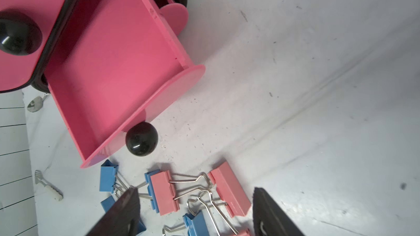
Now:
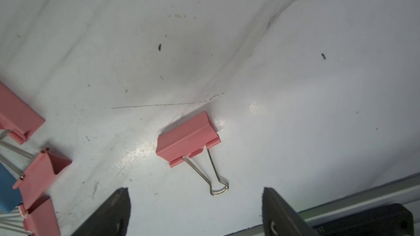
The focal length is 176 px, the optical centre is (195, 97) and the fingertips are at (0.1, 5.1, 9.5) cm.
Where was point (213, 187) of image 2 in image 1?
out of view
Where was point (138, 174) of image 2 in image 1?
out of view
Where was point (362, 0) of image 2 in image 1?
out of view
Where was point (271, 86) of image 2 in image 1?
out of view
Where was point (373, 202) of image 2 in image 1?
out of view
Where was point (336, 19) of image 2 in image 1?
out of view
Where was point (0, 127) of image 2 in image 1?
[221, 198]
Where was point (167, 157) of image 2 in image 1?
out of view
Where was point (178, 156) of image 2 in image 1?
out of view
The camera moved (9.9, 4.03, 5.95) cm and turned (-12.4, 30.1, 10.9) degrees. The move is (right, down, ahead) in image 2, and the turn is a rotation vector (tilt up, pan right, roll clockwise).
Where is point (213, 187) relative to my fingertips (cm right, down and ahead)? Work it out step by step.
Same point in image 1: out of view, so can't triangulate
Depth ≈ 17.1 cm
Right of the camera ≈ 1.7 cm
Down from the camera ≈ 8.1 cm
From the fingertips = (right, down, depth) - fingertips = (1.7, 8.1, 17.1) - (0.1, 5.1, 9.5) = (1.6, 3.0, 7.6) cm
Is that point where the fingertips would close? no
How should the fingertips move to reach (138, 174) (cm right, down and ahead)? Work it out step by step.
Same point in image 1: out of view, so can't triangulate
Depth ≈ 16.7 cm
Right of the camera ≈ -5.5 cm
Down from the camera ≈ 6.8 cm
From the fingertips = (right, down, depth) - fingertips = (-5.5, 6.8, 16.7) - (0.1, 5.1, 9.5) = (-5.6, 1.7, 7.2) cm
Is that point where the fingertips would close? no
